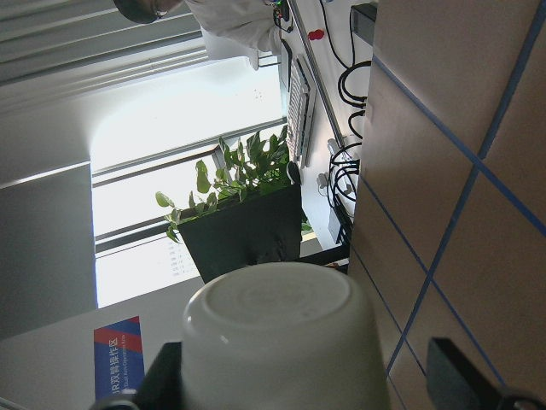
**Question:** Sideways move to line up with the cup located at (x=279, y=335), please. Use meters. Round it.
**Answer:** 0.01 m to the left

